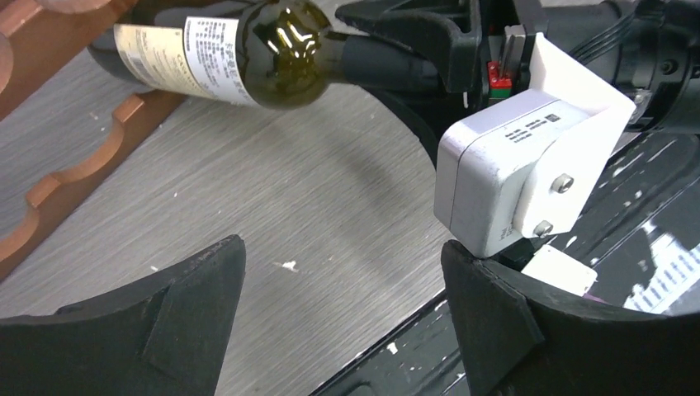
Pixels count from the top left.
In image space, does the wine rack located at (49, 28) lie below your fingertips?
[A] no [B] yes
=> [A] no
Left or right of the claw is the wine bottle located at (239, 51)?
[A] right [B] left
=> [B] left
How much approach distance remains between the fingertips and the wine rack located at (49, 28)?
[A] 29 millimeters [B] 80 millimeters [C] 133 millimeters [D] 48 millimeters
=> [C] 133 millimeters
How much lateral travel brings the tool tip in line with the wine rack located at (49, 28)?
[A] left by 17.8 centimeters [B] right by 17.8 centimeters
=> [A] left by 17.8 centimeters
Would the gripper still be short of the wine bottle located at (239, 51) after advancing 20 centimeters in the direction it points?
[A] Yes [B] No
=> [B] No
